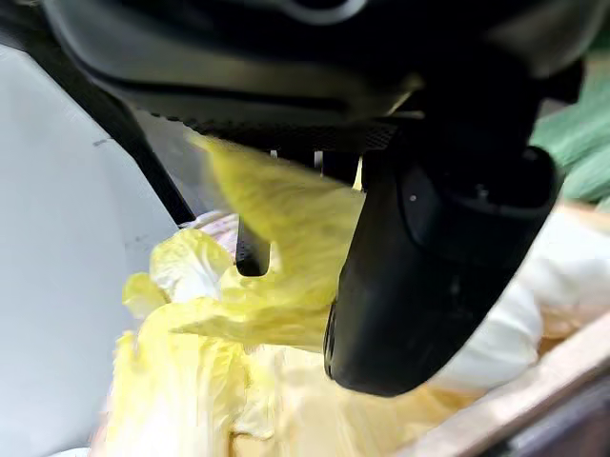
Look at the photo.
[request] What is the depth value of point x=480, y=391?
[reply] 16.5 cm.
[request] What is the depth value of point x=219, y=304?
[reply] 12.8 cm.
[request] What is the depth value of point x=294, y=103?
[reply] 5.2 cm.
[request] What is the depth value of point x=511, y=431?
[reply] 15.1 cm.
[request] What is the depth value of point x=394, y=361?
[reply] 7.4 cm.
